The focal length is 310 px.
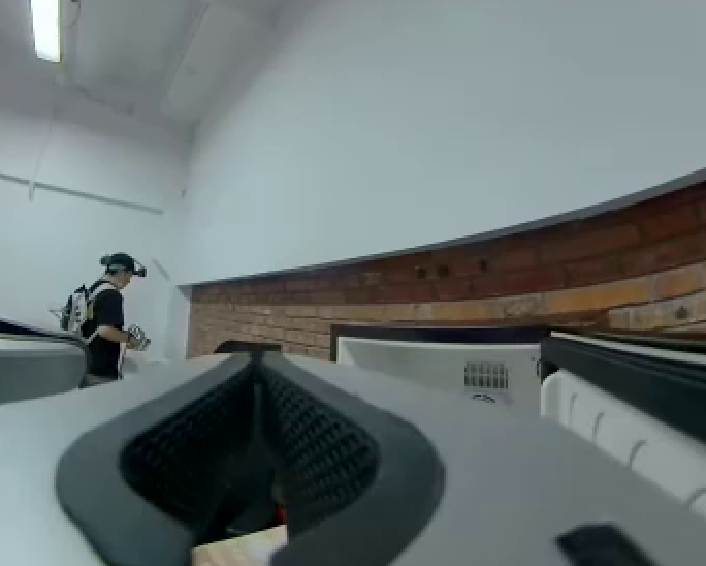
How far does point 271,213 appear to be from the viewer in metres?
1.392

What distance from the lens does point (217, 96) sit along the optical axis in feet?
7.376

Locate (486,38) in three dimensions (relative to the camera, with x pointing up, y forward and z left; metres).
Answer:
(0.590, 0.662, -0.388)

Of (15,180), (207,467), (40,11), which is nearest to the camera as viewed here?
(207,467)

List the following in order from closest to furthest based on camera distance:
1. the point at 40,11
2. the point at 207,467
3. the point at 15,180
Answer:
the point at 207,467
the point at 40,11
the point at 15,180

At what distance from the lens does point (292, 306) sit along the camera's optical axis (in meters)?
1.468

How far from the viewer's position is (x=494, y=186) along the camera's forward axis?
694 millimetres

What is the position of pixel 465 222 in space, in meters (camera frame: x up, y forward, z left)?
(0.134, 0.747, -0.269)

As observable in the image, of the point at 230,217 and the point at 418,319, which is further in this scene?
the point at 230,217

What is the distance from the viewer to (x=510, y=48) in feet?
2.052

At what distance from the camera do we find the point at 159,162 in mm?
2498

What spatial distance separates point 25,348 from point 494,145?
0.835 m

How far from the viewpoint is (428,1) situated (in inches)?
30.20

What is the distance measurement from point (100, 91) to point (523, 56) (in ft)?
11.218

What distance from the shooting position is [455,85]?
0.743 metres

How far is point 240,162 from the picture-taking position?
1.704 m

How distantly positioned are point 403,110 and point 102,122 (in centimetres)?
293.8

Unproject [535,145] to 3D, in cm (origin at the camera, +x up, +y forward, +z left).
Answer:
(26.6, 62.2, -40.7)

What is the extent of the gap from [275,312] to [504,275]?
109.0cm

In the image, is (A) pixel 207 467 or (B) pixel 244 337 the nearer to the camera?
(A) pixel 207 467

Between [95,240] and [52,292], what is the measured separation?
1.990 feet

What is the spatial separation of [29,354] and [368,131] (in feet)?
3.436

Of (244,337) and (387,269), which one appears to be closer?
(387,269)
